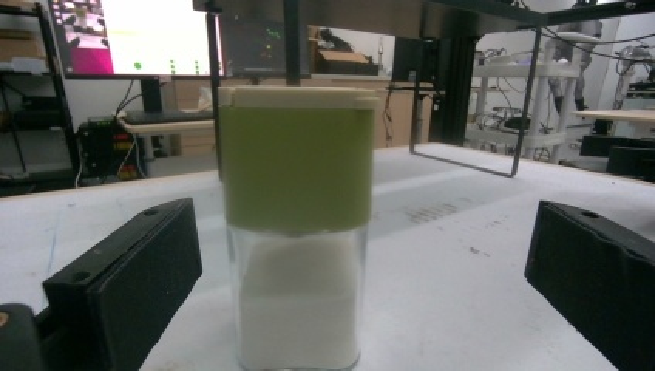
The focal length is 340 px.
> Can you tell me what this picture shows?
A clear container with a green top and white contents stands between two black gripper jaws on a white table, with a cluttered workspace behind it.
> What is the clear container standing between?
It is standing between the two black gripper jaws.
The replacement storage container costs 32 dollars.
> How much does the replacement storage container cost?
It costs 32 dollars.
> So which is further, pixel (x=498, y=122) or pixel (x=373, y=70)?
pixel (x=373, y=70)
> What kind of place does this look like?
It looks like an indoor lab or workshop with shelves, screens and equipment.
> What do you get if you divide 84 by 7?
12
> Camera-to-jar at pixel (x=298, y=224) range?
about 12.7 centimeters
